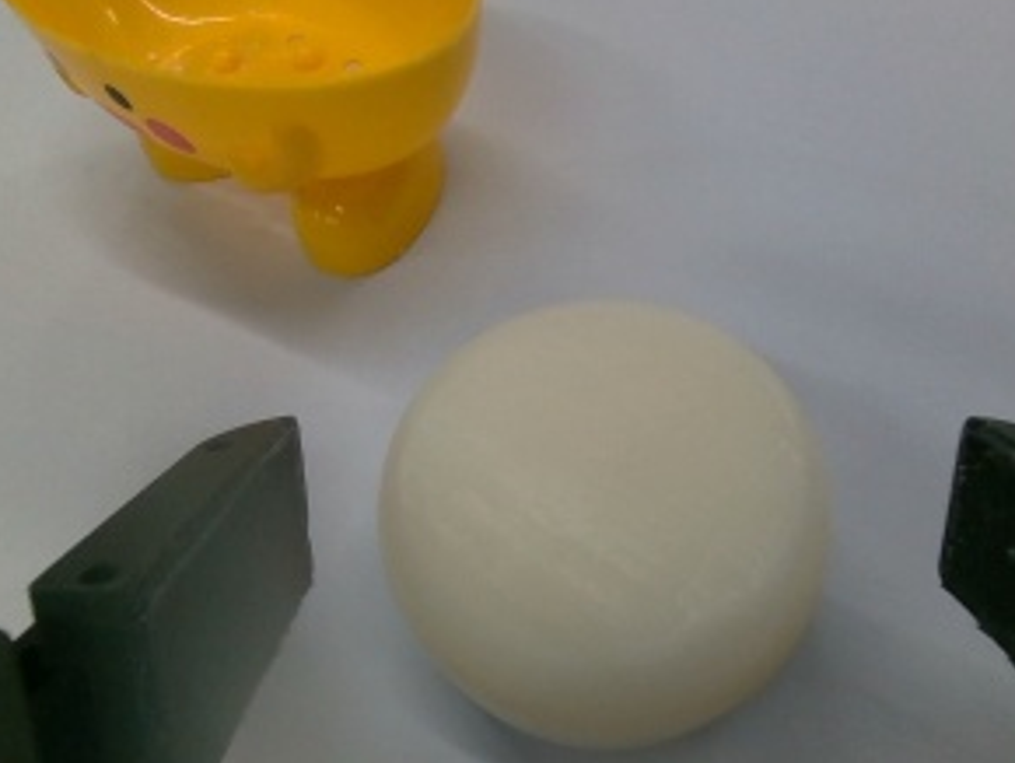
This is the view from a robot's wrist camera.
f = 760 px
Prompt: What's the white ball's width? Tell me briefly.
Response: I'd estimate 6.3 cm.

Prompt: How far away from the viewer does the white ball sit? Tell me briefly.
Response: It's 10.3 cm away.

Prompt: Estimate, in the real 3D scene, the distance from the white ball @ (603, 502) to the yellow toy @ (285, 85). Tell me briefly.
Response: Close to 8.9 cm.

